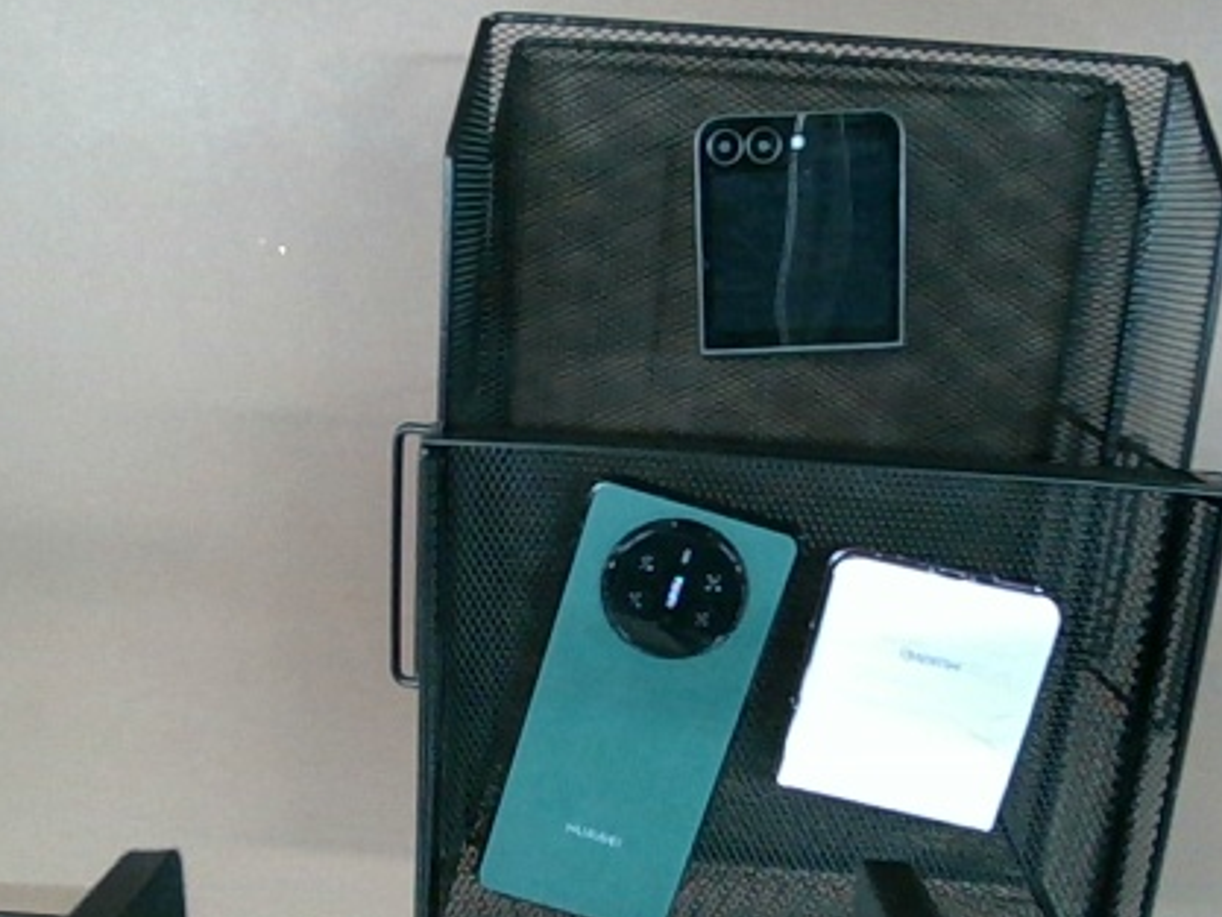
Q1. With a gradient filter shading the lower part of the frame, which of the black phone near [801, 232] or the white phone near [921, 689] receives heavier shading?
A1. The white phone.

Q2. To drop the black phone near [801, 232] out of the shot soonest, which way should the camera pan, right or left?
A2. Left.

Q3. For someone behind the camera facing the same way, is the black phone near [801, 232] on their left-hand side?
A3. No.

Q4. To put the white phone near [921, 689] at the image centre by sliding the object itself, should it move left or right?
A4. Left.

